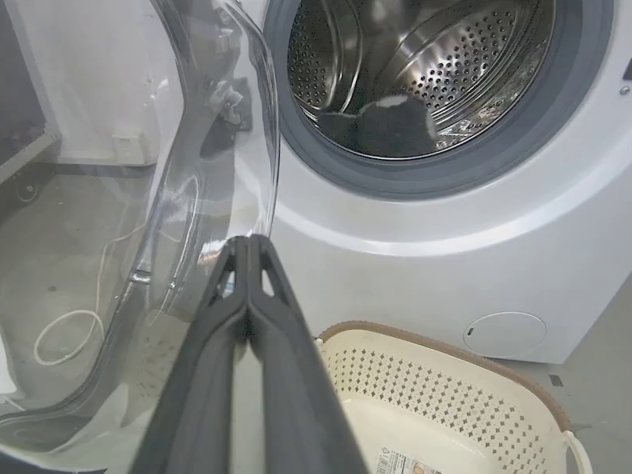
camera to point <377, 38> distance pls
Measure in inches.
27.2
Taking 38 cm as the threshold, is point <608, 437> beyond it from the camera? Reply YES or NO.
YES
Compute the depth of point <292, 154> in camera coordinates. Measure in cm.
48.6
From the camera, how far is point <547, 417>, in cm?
48.3
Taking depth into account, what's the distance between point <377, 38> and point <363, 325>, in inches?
19.7
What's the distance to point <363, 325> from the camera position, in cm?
55.9
